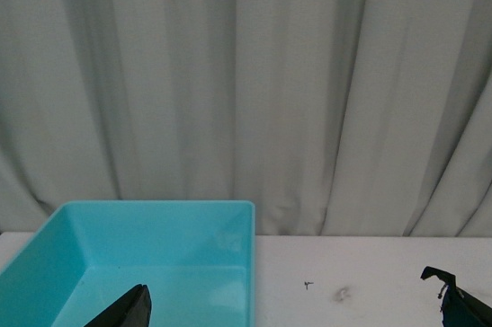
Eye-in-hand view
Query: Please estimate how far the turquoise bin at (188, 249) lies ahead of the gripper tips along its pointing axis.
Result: 32 centimetres.
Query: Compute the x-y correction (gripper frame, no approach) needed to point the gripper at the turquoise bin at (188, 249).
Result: Left: 10 centimetres, down: 22 centimetres.
